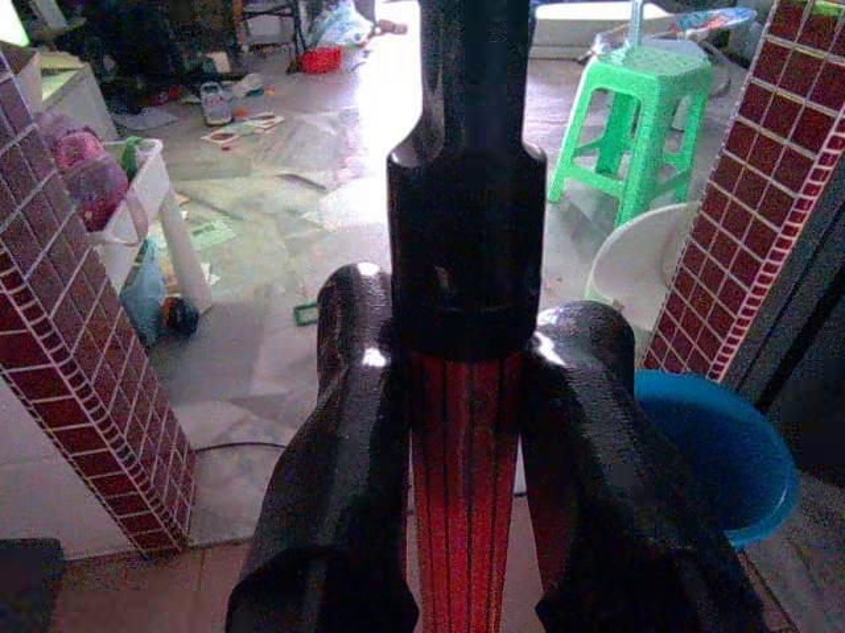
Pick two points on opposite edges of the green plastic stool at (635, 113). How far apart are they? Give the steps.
Real size ≈ 39.9 cm
Endpoints: (616, 199), (650, 48)
Size in pixels = sqrt((650 - 616)^2 + (199 - 48)^2) = 155 px
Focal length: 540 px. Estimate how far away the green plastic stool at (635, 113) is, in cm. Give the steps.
Distance from the camera = focal length * real size / size in pixels = 540 * 39.9 / 155 = 139.0 cm
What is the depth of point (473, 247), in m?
0.071
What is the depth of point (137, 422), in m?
0.707
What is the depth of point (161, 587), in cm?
76.7
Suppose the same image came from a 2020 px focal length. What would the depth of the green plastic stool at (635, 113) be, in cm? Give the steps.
Distance from the camera = focal length * real size / size in pixels = 2020 * 39.9 / 155 = 520.0 cm
